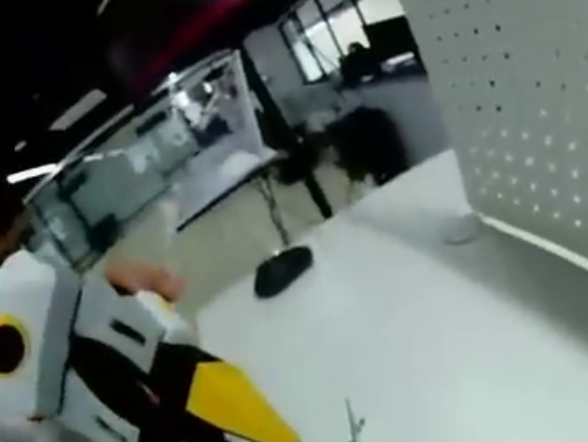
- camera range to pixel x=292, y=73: 427.6 centimetres
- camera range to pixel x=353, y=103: 253.7 centimetres
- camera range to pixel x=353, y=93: 253.7 centimetres
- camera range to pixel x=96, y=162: 497.6 centimetres
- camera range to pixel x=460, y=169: 38.0 centimetres
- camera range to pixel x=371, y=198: 59.1 centimetres
